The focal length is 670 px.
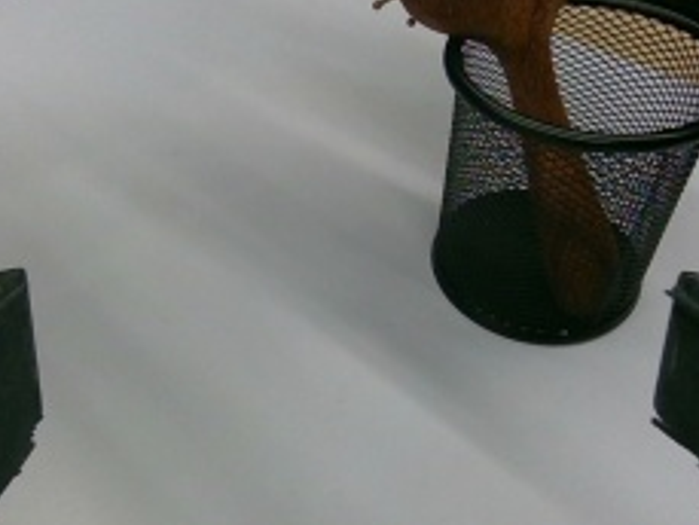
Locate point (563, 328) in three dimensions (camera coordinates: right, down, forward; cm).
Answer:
(7.8, 2.4, 25.5)

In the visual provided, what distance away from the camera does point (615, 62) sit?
0.794 ft

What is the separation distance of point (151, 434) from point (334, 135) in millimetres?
183

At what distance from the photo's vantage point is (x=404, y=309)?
0.269 meters

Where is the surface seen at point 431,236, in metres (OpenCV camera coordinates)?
(0.035, -0.011, 0.297)

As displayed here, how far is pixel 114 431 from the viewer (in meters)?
0.231

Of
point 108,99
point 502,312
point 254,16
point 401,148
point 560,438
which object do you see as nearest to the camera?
point 560,438

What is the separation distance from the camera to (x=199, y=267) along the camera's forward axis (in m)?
0.284

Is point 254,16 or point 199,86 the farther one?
point 254,16

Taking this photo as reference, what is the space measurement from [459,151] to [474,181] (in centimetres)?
1.2

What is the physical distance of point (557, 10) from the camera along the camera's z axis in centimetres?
22.3

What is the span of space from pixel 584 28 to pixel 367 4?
0.229 metres

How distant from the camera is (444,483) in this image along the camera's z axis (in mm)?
221

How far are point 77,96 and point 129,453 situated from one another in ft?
0.773

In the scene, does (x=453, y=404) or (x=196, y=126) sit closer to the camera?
(x=453, y=404)

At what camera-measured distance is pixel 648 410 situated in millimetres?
240

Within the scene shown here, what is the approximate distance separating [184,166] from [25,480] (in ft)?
0.556

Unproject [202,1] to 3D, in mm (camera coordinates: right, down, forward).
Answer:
(-102, -181, 450)

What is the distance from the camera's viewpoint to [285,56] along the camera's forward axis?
40.0cm

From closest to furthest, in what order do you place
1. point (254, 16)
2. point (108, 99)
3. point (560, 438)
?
point (560, 438) < point (108, 99) < point (254, 16)

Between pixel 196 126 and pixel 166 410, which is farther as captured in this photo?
pixel 196 126

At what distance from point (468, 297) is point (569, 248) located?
0.049 m

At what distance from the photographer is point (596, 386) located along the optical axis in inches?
9.71
